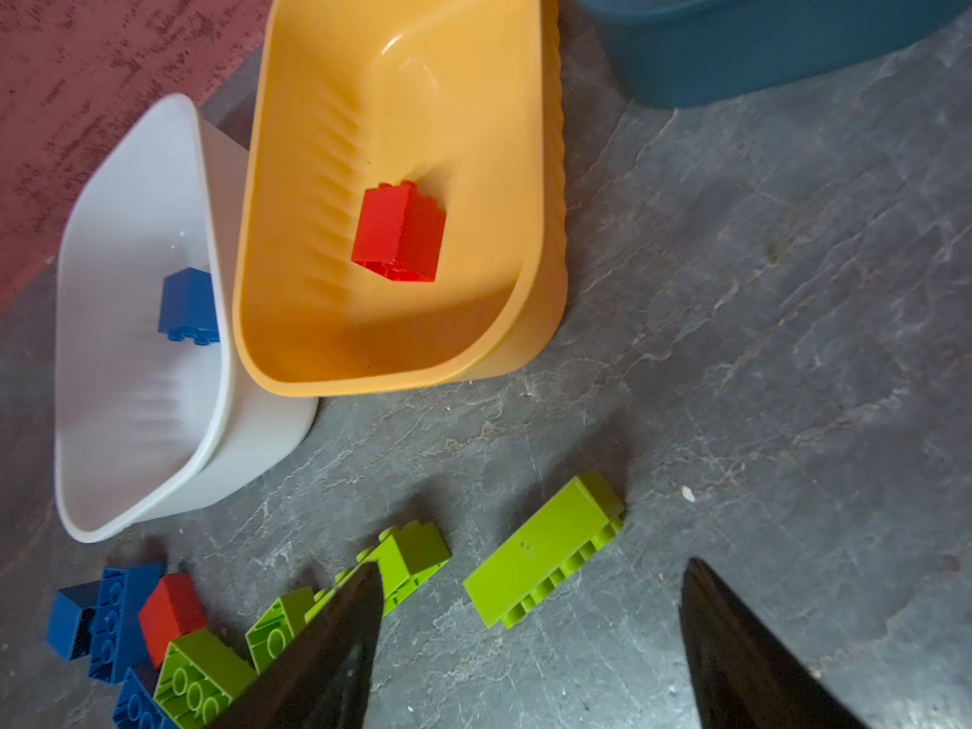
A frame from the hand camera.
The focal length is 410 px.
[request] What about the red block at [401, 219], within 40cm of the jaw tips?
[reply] Yes.
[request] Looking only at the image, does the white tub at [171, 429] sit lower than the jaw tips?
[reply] No.
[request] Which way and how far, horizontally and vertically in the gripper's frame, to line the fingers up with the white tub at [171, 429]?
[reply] Left by 25.7cm, then down by 9.4cm.
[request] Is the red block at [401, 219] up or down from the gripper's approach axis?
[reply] Up.
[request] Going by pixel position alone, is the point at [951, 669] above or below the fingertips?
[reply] Below.
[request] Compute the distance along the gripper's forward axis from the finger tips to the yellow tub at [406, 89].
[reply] 24.7cm.
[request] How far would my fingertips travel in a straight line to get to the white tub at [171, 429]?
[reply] 33.1cm.
